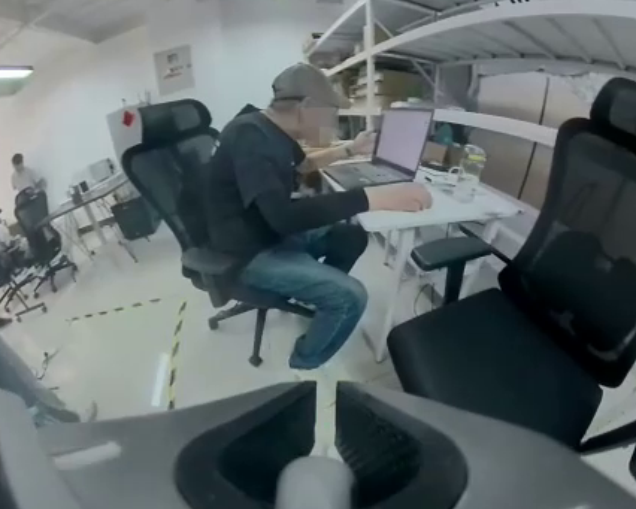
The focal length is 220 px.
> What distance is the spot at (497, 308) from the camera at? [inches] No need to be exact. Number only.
22
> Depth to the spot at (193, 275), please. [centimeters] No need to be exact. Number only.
95
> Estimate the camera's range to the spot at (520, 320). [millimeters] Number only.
518
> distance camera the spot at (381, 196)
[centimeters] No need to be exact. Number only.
60
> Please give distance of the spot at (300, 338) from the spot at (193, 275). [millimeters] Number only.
557
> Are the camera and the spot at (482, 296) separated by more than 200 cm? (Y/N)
N.
